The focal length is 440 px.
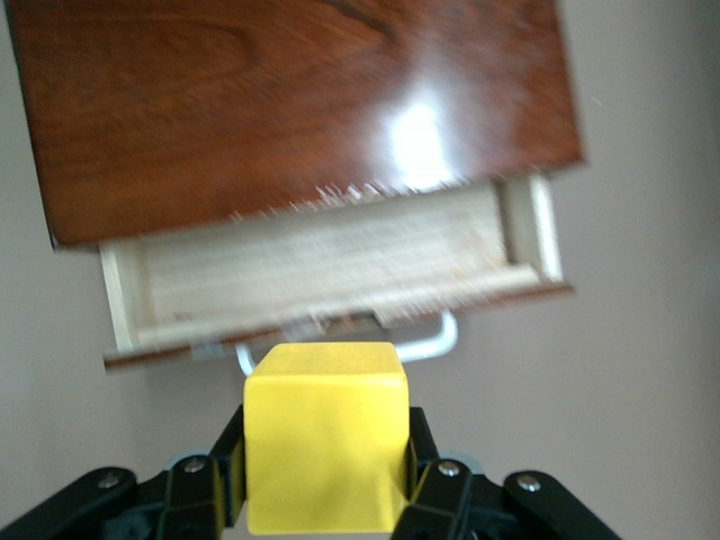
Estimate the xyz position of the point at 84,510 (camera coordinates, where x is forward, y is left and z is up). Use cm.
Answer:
(9.7, 6.3, -5.4)

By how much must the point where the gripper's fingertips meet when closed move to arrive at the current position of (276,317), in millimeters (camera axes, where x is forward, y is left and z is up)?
(150, 52, 27)

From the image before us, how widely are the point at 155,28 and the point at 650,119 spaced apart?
0.535 meters

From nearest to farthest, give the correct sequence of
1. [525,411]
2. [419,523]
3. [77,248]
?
[419,523] → [77,248] → [525,411]

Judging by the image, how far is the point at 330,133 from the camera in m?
0.282

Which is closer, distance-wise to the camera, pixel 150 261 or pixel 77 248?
pixel 77 248

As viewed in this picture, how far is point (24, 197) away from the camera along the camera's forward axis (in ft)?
1.519

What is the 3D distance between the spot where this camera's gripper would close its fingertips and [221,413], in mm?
362

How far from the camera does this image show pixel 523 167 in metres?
0.288

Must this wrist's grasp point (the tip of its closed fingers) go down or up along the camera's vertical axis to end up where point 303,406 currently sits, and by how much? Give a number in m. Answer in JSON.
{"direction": "up", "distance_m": 0.018}

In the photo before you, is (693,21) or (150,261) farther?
(693,21)

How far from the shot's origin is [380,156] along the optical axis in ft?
0.930

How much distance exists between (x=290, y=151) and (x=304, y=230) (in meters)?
0.100

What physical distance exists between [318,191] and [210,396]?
0.308 meters

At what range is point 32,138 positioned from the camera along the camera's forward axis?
269mm

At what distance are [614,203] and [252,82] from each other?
1.442ft

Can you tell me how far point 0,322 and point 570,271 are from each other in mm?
636

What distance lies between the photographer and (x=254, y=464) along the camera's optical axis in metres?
0.134

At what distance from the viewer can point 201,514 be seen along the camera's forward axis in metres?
0.091

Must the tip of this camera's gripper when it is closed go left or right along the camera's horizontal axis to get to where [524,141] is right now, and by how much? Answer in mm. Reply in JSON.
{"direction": "right", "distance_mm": 119}

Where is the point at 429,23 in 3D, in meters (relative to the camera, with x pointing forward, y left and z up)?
(0.285, -0.044, 0.164)

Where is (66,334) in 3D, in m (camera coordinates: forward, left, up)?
(0.467, 0.320, -0.068)

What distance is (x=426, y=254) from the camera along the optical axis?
378 mm

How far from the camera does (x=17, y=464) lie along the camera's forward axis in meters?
0.464

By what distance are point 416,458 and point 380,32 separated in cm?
26.4

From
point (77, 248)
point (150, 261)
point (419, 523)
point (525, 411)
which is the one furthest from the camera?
point (525, 411)

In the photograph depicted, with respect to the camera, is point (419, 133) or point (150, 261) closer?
point (419, 133)
